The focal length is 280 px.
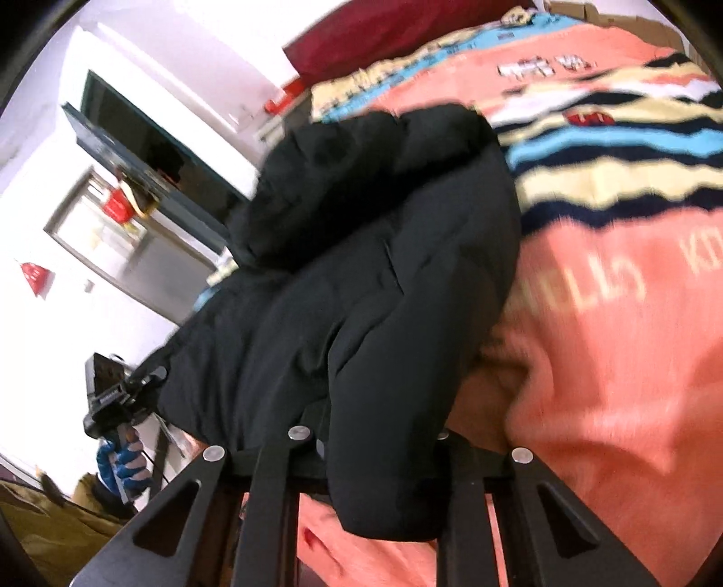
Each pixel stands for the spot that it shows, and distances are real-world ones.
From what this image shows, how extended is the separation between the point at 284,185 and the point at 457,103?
217 millimetres

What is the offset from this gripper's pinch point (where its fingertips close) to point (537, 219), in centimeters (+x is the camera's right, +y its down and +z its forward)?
(11.3, -9.6, 2.6)

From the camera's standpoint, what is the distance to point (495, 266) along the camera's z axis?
5.21 inches

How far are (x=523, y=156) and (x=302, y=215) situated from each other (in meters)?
0.22

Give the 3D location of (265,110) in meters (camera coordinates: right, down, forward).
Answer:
(-0.634, -1.251, 1.351)

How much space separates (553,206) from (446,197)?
85 millimetres

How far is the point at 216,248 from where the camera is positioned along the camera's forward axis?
6.759ft

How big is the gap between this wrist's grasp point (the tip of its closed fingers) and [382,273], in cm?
9.1

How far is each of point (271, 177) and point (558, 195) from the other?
28.7 centimetres

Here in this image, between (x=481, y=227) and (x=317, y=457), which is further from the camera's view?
(x=481, y=227)

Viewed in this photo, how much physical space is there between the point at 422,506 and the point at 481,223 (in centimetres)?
14.9

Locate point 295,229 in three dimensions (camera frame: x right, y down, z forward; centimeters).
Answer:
(-6.4, -7.2, 24.1)

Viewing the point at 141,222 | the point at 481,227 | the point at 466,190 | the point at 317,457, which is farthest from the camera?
the point at 141,222

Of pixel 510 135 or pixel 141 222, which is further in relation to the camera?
pixel 141 222

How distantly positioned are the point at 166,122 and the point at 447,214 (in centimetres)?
173.8

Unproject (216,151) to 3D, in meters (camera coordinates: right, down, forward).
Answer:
(-0.839, -0.884, 1.218)

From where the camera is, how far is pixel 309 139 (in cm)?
27.0

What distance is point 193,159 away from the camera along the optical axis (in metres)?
1.25

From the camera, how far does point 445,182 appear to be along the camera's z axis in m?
0.23

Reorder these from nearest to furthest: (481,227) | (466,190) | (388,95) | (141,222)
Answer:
1. (481,227)
2. (466,190)
3. (388,95)
4. (141,222)

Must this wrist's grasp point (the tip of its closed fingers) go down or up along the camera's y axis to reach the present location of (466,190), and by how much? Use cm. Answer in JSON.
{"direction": "up", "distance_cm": 12.8}

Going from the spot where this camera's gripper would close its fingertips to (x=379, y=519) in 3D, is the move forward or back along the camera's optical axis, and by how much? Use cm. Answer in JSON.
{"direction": "back", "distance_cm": 6.6}

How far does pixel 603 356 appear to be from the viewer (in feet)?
0.29

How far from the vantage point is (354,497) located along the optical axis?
0.07 m

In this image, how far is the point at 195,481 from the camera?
5.5cm

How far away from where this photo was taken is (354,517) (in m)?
0.06

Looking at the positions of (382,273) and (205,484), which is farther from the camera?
(382,273)
